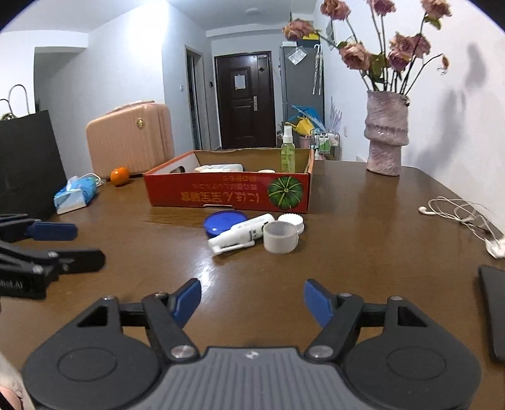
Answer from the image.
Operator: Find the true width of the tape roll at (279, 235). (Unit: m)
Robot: 0.045 m.
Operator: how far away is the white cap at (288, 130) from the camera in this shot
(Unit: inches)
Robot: 20.1 in.
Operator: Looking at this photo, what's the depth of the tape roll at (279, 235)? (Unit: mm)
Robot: 292 mm.
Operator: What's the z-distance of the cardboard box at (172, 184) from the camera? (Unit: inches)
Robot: 17.0 in.
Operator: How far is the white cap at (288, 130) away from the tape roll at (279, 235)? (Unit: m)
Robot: 0.324 m.
